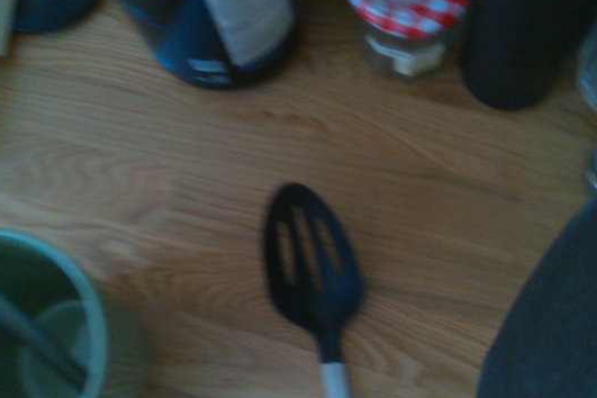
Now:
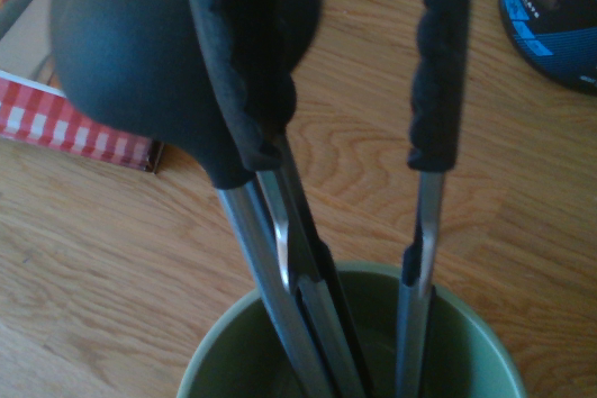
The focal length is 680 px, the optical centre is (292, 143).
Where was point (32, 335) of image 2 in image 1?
out of view
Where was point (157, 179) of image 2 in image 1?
out of view
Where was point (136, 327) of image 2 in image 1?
out of view
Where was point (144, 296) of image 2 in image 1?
out of view
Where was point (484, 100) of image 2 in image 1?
[153, 107]
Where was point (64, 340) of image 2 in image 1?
out of view
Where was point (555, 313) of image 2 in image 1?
[224, 258]
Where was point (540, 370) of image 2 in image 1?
[217, 305]
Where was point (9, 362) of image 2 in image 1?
out of view
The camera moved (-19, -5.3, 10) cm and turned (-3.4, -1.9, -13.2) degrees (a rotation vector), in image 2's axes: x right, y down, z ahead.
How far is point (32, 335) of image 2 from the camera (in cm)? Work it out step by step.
In image 1: out of view, so can't triangulate
Estimated depth ≈ 39.7 cm
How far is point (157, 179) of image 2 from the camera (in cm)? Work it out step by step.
In image 1: out of view, so can't triangulate
Estimated depth ≈ 41.3 cm
